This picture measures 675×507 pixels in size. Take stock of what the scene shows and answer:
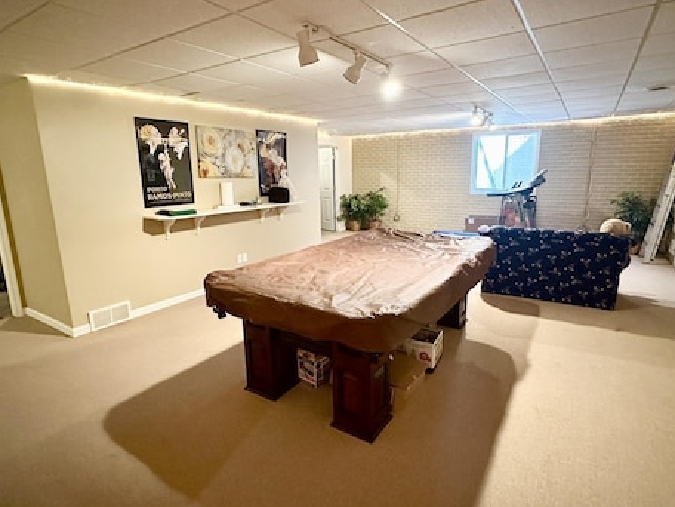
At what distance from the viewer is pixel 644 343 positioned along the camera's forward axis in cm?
326

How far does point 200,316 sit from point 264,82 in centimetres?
246

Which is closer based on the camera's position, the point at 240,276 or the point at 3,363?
the point at 240,276

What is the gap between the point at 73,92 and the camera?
3.36 meters

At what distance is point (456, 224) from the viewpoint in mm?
8207

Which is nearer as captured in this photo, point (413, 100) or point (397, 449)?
point (397, 449)

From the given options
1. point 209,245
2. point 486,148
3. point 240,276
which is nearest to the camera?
point 240,276

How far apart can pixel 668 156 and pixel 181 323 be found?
7999 millimetres

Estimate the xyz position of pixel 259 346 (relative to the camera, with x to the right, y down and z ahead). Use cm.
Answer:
(-53, 63, 255)

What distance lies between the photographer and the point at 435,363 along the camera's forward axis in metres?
2.90

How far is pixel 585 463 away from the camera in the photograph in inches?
78.0

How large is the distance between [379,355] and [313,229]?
4367mm

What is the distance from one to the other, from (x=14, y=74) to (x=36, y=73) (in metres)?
0.19

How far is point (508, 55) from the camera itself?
2.82 meters

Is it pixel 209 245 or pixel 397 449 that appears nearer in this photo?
pixel 397 449

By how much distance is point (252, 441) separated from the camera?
2.16 meters

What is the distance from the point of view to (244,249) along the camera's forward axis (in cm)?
524

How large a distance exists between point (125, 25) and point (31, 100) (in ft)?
5.66

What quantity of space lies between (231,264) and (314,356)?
111 inches

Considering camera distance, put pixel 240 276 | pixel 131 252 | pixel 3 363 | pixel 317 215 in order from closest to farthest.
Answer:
pixel 240 276 < pixel 3 363 < pixel 131 252 < pixel 317 215

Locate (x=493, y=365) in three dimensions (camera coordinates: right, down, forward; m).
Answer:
(1.22, 0.87, 2.95)

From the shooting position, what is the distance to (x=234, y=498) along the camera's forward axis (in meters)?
1.79

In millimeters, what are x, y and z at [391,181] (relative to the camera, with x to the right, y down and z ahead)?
(1263, -1690, 8789)
